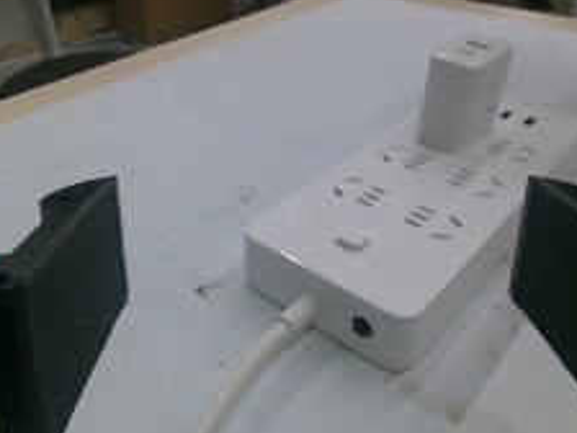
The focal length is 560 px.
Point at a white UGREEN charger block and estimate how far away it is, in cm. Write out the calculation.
Location: (470, 63)
Opposite edges: (448, 149), (477, 34)
Size in the image = √((477 − 448)² + (149 − 34)²) = 119 px
True size ≈ 6.2 cm
Depth = focal length × true size ÷ size in the image = 560 × 6.2 ÷ 119 = 29.2 cm
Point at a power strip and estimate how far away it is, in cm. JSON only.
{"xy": [390, 238], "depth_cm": 23.8}
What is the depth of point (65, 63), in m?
1.153
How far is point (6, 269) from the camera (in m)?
0.073
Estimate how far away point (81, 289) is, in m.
0.088
